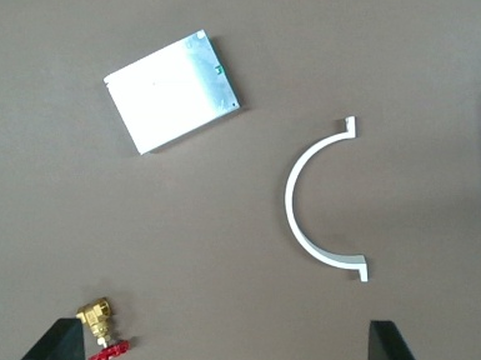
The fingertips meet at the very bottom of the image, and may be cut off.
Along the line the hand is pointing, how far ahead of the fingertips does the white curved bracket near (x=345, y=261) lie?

0.416 m

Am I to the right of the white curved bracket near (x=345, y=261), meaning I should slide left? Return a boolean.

false

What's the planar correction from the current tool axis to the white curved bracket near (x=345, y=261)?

0.117 m right, 0.093 m down

